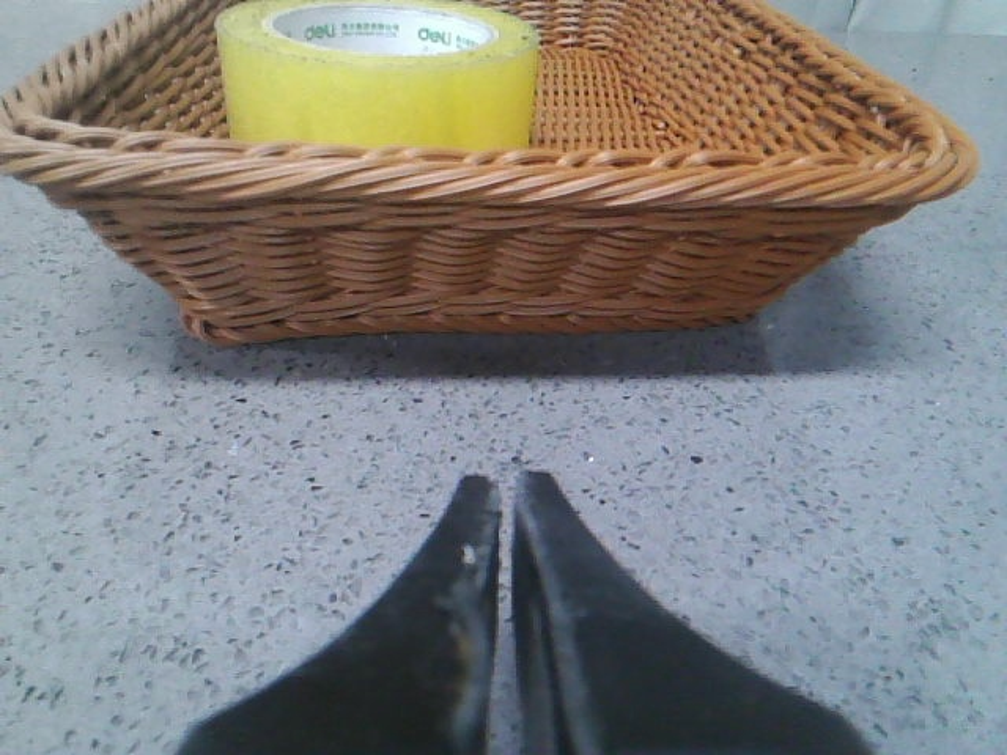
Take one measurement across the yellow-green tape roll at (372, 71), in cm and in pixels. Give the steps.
Real span ≈ 10.3 cm
Edges: (222, 67), (535, 77)
Span in pixels = sqrt((535 - 222)^2 + (77 - 67)^2) = 313 px
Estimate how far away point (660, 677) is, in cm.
6.2
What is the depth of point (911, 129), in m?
0.211
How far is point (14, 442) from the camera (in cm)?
18.6
